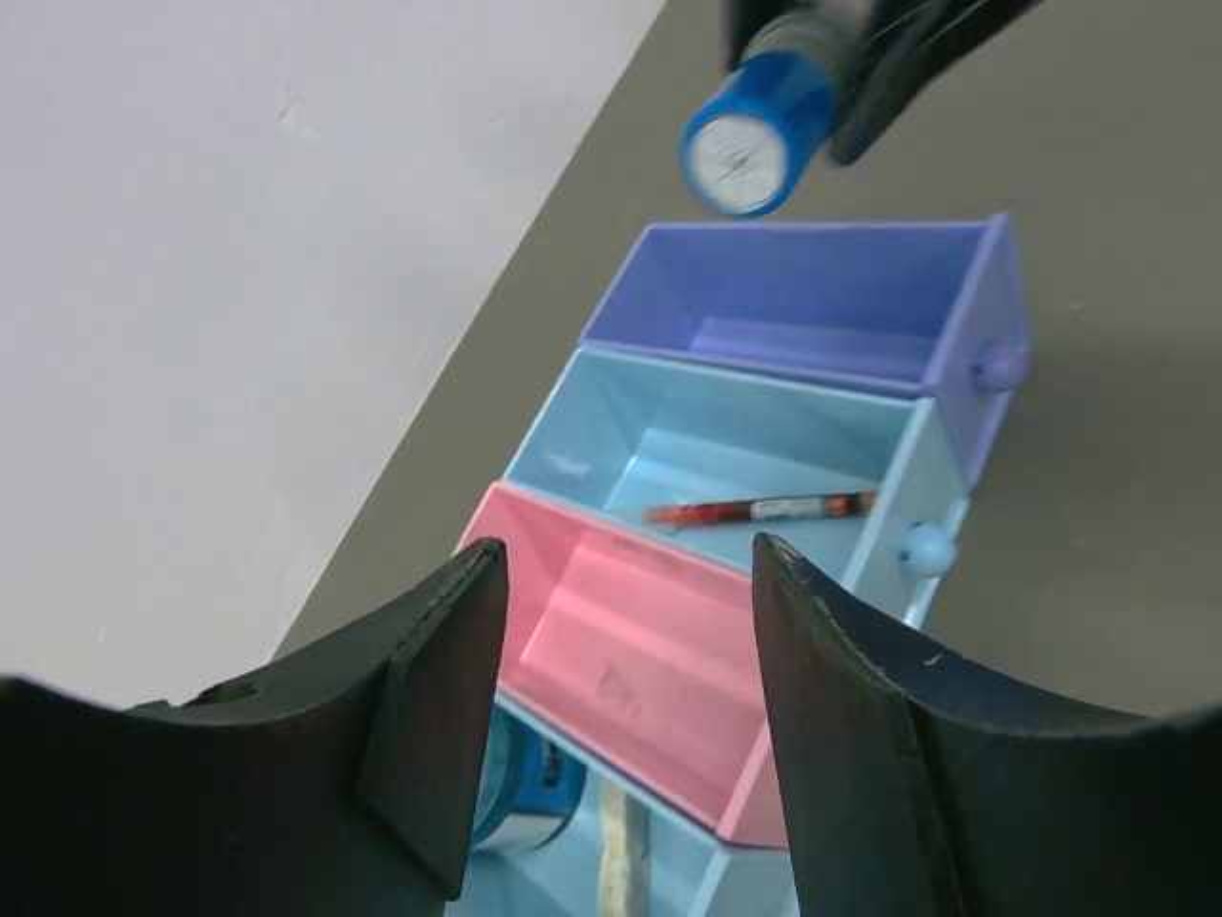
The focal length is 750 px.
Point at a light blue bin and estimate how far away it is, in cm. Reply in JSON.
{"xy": [634, 434], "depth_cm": 39.0}
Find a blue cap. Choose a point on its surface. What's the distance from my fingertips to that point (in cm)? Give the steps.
Where the fingertips would meet: at (625, 555), depth ≈ 14.9 cm
Blue cap: at (770, 115), depth ≈ 15.4 cm
Ahead = object depth - fingertip depth = 15.4 - 14.9 = 0.5 cm
Right of the fingertips ≈ 3.0 cm
Down from the fingertips ≈ -9.0 cm
Total distance = sqrt(ahead^2 + right^2 + down^2) = sqrt(0.5^2 + 3.0^2 + (-9.0)^2) = 9.5 cm
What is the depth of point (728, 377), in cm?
29.6
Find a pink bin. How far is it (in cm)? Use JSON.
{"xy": [631, 631], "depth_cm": 34.6}
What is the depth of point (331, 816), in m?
0.065
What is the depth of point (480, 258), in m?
0.537
